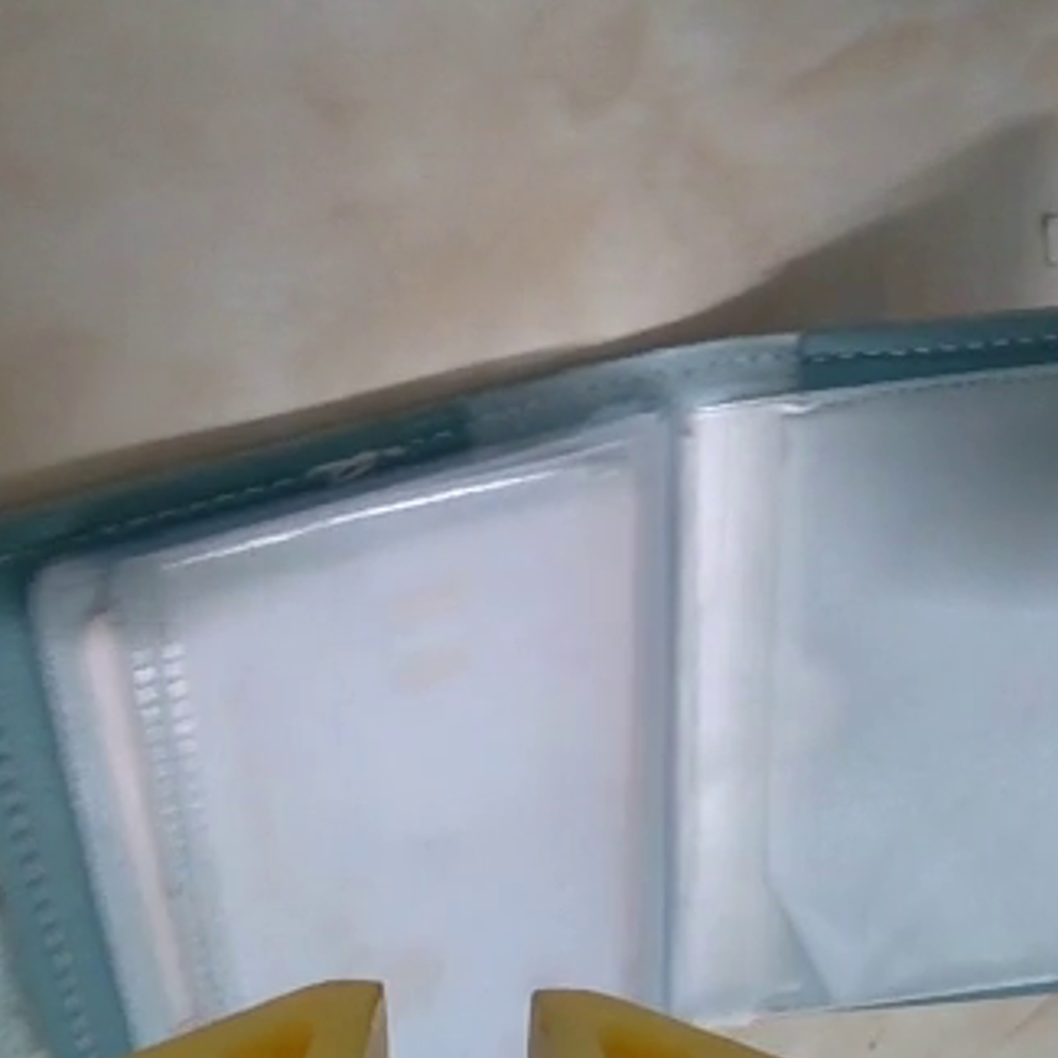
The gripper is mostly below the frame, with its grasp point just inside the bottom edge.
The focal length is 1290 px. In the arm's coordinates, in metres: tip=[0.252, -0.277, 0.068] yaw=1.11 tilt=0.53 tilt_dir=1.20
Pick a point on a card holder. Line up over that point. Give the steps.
Card holder: at (721, 682)
Going straight down, the gripper lands at: (234, 762)
Offset right in the image ≈ 0.064 m
Offset up in the image ≈ -0.007 m (measured in the arm's xy plane; from this camera angle, the point appears above the landing spot)
Image right, in the arm's axes = (cos(yaw), sin(yaw)) = (cos(1.11), sin(1.11)) = (0.445, 0.896)
Image up, in the arm's axes = (-sin(yaw), cos(yaw)) = (-0.896, 0.445)
Move = offset right * image right + offset up * image up = 0.064 * (0.445, 0.896) + (-0.007) * (-0.896, 0.445) = (0.035, 0.054) m
Goal = tip + move = (0.252, -0.277) + (0.035, 0.054) = (0.287, -0.223) m
Length of the move = sqrt(0.035^2 + 0.054^2) = 0.064 m
Already lined up (within 0.02 m)? 0.064 >= 0.02, so no
